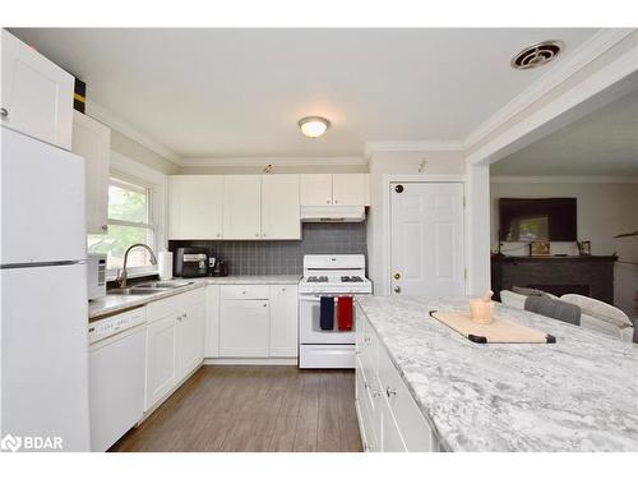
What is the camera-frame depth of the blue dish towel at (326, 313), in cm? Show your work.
Edges: (327, 296), (326, 330)
Physical span parallel to the image plane ≈ 33.9 cm
Apparent span = √((327 - 326)² + (330 - 296)²) = 34 px
Focal length ≈ 280 px
Distance = focal length · physical span / apparent span = 280 · 33.9 / 34 = 279.2 cm
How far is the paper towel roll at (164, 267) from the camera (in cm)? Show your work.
Edges: (165, 250), (164, 280)
Physical span parallel to the image plane ≈ 31.9 cm
Apparent span = √((165 - 164)² + (280 - 250)²) = 30 px
Distance = focal length · physical span / apparent span = 280 · 31.9 / 30 = 297.7 cm
